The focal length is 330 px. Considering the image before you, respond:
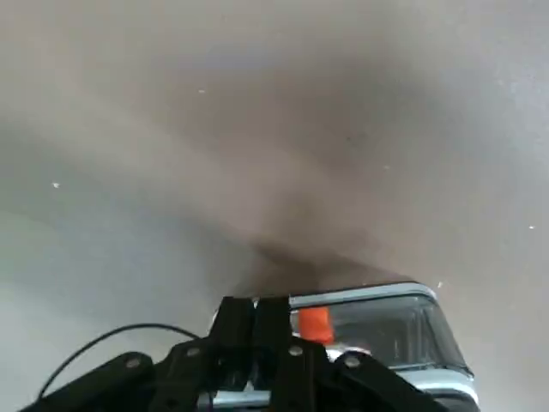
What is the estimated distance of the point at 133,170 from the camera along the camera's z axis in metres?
0.149

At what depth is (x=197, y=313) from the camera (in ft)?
0.676

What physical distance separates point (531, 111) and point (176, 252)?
0.170 meters

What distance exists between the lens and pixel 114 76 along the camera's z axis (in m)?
0.126

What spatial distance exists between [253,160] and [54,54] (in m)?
0.084

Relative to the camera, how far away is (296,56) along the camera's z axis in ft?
0.387

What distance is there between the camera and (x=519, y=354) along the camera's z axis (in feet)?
0.693

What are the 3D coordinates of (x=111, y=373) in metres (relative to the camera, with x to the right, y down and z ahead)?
(-0.046, 0.046, 0.092)

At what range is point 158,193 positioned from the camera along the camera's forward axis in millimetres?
156

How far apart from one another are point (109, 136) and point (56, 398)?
0.099m

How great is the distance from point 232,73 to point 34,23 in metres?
0.071

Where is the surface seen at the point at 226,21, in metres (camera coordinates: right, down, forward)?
(-0.017, -0.065, 0.113)

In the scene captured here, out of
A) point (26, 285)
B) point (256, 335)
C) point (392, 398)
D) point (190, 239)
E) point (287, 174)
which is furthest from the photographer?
point (26, 285)

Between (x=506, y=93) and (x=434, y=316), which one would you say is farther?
(x=434, y=316)

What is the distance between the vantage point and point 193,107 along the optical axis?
131mm

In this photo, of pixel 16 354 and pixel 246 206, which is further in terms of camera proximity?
pixel 16 354

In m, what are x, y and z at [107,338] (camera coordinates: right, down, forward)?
(-0.118, 0.090, 0.228)

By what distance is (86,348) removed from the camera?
23.7cm

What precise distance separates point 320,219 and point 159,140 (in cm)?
8.0

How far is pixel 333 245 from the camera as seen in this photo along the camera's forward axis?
6.61 inches

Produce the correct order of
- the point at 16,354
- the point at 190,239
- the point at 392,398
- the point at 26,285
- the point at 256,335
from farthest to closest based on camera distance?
the point at 16,354
the point at 26,285
the point at 190,239
the point at 256,335
the point at 392,398

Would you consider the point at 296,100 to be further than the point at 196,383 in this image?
Yes

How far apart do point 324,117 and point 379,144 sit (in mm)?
26
